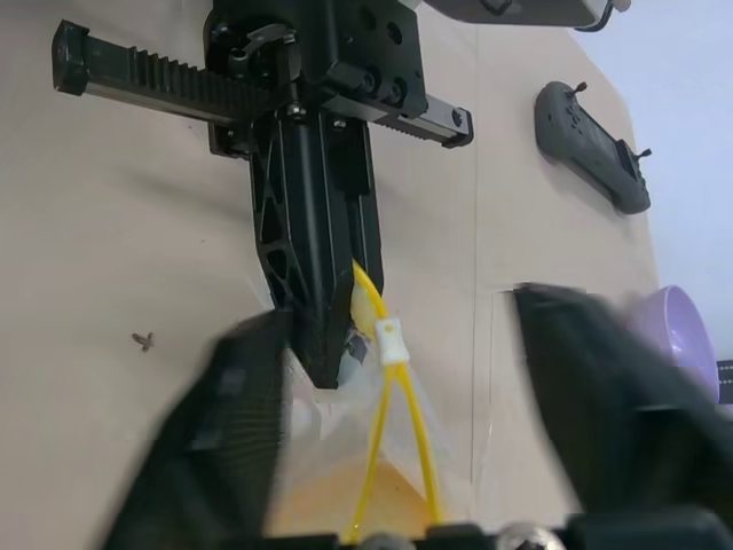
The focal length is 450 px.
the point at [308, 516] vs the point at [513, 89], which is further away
the point at [513, 89]
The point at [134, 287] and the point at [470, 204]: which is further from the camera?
the point at [470, 204]
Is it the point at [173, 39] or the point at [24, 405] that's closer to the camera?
the point at [24, 405]
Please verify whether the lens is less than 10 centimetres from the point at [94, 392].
no
